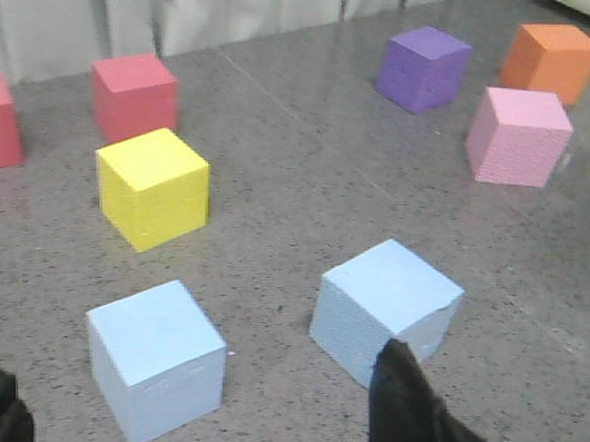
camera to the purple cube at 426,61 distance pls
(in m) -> 0.609 metres
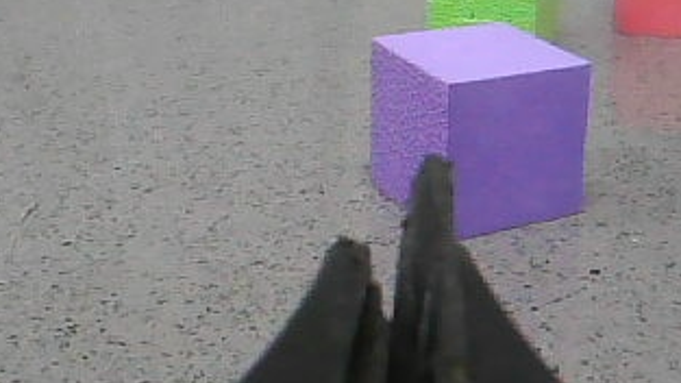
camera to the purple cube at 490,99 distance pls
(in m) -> 0.365 metres
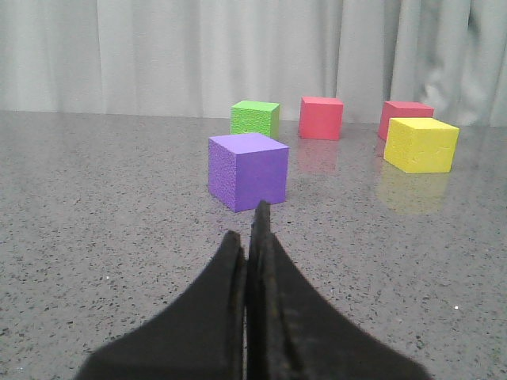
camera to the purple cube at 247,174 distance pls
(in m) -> 0.363 metres
